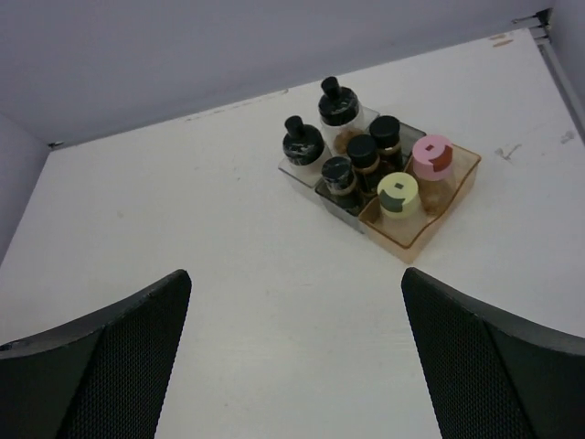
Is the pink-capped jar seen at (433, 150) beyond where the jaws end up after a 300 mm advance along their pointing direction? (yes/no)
No
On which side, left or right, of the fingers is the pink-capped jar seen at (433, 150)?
That's right.
